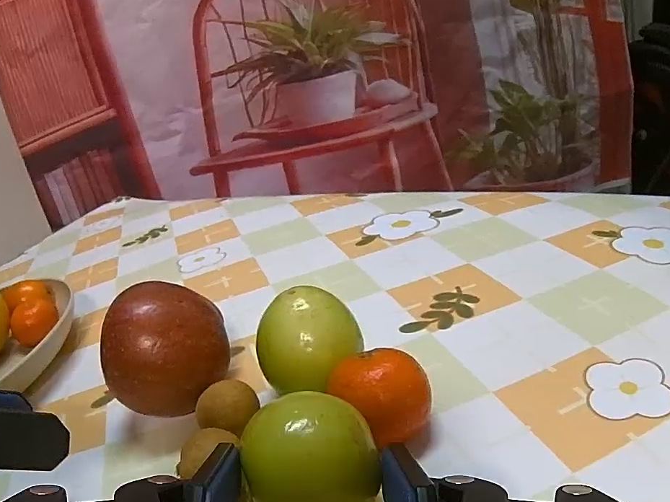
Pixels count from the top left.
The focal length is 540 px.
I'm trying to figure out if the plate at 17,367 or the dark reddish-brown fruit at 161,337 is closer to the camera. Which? The dark reddish-brown fruit.
